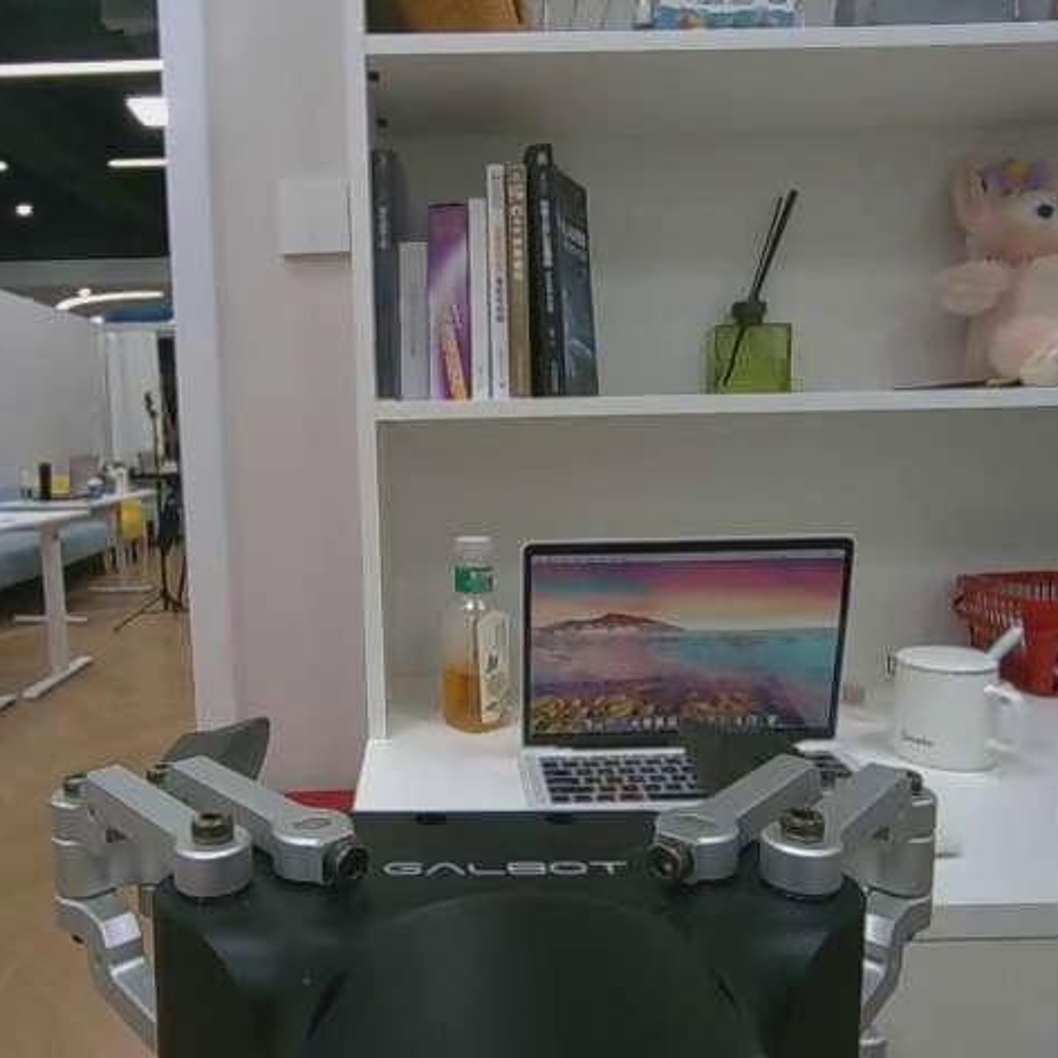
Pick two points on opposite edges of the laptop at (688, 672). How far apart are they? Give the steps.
Actual size ~ 29.6 cm
Opposite edges: (523, 672), (839, 672)
Size in pixels = 839 - 523 = 316 px
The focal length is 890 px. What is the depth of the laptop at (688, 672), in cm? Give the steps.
Depth = focal length * actual size / size in pixels = 890 * 29.6 / 316 = 83.4 cm
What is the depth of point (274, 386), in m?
1.117
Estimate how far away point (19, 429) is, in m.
5.802
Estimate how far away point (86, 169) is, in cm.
556.8
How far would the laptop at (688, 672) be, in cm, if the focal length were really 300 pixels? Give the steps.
Depth = focal length * actual size / size in pixels = 300 * 29.6 / 316 = 28.1 cm
